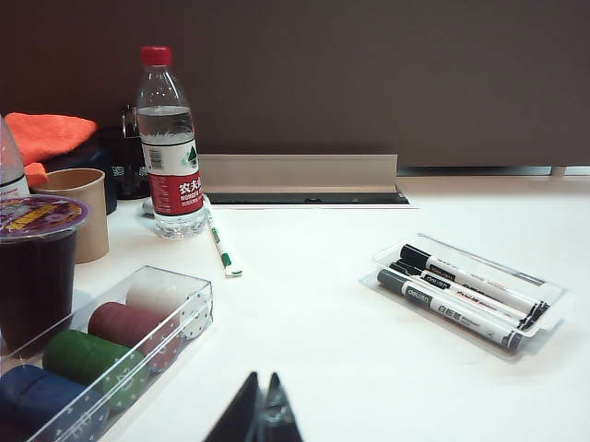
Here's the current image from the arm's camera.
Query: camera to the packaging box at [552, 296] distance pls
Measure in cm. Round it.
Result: roughly 38 cm
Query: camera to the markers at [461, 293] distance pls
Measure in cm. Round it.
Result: roughly 40 cm
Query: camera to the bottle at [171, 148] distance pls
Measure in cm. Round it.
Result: roughly 48 cm
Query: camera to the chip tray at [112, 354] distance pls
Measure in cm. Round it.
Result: roughly 29 cm
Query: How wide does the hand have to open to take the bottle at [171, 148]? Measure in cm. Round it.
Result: roughly 6 cm
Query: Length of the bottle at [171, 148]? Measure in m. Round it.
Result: roughly 0.22 m
